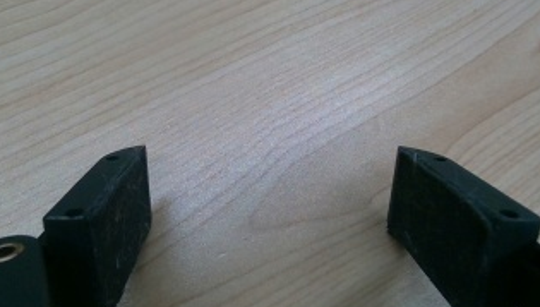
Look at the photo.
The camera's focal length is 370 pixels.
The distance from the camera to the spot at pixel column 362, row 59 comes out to 140 mm.
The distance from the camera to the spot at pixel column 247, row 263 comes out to 100 mm.
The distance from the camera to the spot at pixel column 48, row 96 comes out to 121 mm.
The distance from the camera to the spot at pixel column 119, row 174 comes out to 74 mm.
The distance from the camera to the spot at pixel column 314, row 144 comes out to 121 mm.
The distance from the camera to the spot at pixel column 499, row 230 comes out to 65 mm.
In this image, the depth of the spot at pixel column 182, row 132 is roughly 119 mm.
